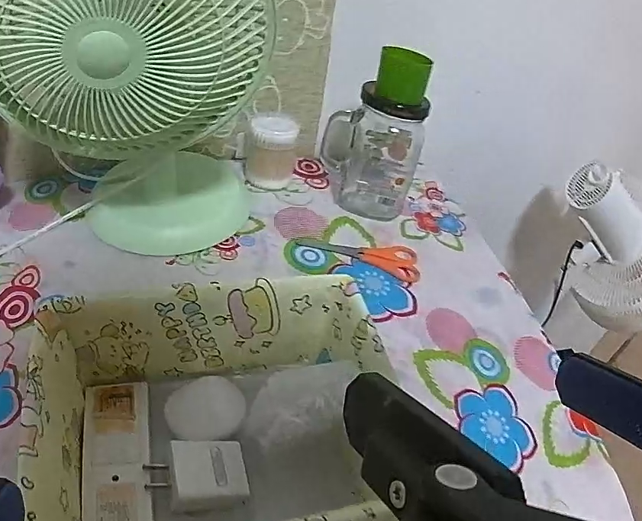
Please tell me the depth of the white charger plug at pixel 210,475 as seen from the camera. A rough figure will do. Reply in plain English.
Maybe 24 centimetres.

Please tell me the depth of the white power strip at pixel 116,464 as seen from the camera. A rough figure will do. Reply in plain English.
Maybe 24 centimetres.

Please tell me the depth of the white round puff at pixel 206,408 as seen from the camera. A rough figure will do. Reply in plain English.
Maybe 29 centimetres.

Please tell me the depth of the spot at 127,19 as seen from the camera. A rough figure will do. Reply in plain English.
Maybe 24 centimetres.

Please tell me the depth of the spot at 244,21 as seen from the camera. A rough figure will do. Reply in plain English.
Maybe 27 centimetres.

